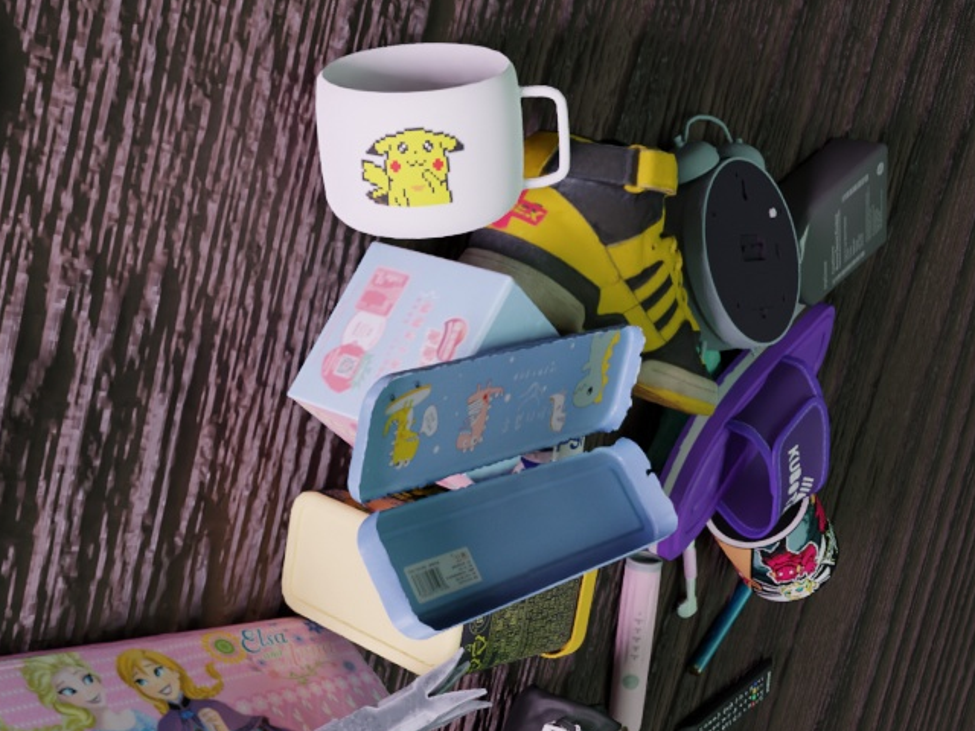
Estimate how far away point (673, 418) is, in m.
0.946
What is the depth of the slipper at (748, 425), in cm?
99.4
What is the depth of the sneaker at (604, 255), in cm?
81.5
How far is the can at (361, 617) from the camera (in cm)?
72.1
